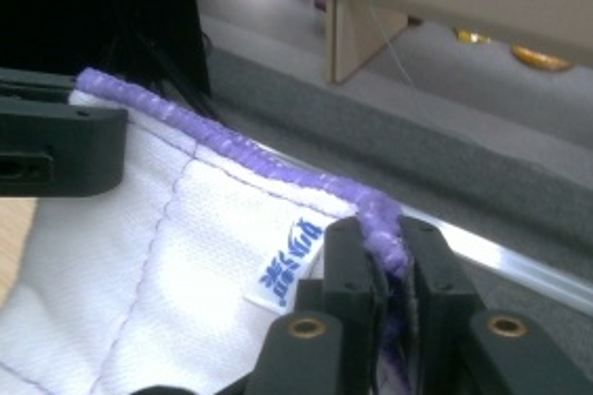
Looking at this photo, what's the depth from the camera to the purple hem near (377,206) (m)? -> approximately 0.100m
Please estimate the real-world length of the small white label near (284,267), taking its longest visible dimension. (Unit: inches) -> approximately 0.9in
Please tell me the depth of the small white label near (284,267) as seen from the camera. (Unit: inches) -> approximately 3.9in
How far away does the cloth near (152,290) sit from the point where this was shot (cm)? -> approximately 10.7cm
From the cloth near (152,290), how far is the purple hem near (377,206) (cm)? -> approximately 5.6cm
